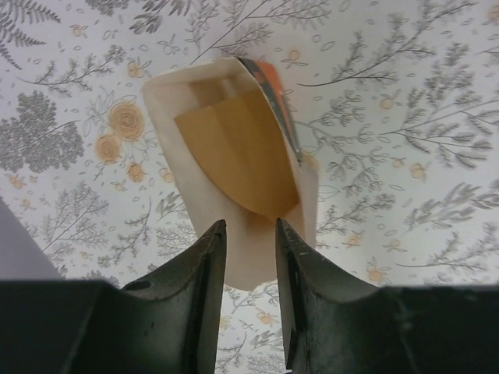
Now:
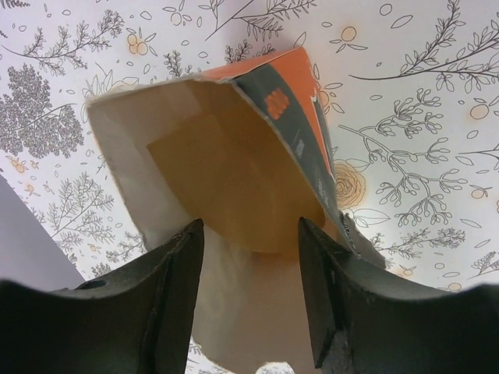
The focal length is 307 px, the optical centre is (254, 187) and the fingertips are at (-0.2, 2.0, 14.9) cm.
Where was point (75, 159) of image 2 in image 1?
[74, 170]
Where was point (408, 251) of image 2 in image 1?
[356, 217]
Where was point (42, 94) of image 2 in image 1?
[48, 115]
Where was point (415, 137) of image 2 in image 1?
[348, 125]
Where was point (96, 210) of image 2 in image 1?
[90, 217]
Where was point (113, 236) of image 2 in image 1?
[106, 240]
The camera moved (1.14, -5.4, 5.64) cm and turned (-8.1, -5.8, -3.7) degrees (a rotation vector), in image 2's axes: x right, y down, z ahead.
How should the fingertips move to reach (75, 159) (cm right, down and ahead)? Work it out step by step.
Same point in image 1: (74, 170)
Lens distortion: small
Without the rotation = (74, 170) rotated by (8.1, 5.8, 3.7) degrees = (113, 118)
Parallax in y = 118 - 159 = -41 px
Pixels from centre = 118 - 187 = -69 px
Depth = (focal length · move down - pixels from centre · move ahead) / parallax = (307 · (-5.4) - (-69) · 5.64) / (-41) = (-1657.8 - (-389.16)) / (-41) = -1268.64 / (-41) = 30.9 cm
Right of the camera ≈ -18.2 cm
Down from the camera ≈ -2.9 cm
Offset = (right, down, depth) - fingertips = (-18.2, -2.9, 30.9) - (-0.2, 2.0, 14.9) = (-18.0, -4.9, 16.0) cm
Between the fingers? no
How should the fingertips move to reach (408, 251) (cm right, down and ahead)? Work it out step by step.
Same point in image 1: (356, 217)
Lens distortion: small
Without the rotation = (356, 217) rotated by (8.1, 5.8, 3.7) degrees = (390, 182)
Parallax in y = 182 - 251 = -69 px
Pixels from centre = 182 - 187 = -5 px
Depth = (focal length · move down - pixels from centre · move ahead) / parallax = (307 · (-5.4) - (-5) · 5.64) / (-69) = (-1657.8 - (-28.2)) / (-69) = -1629.6 / (-69) = 23.6 cm
Right of the camera ≈ 12.0 cm
Down from the camera ≈ 4.9 cm
Offset = (right, down, depth) - fingertips = (12.0, 4.9, 23.6) - (-0.2, 2.0, 14.9) = (12.2, 2.9, 8.7) cm
Between the fingers? no
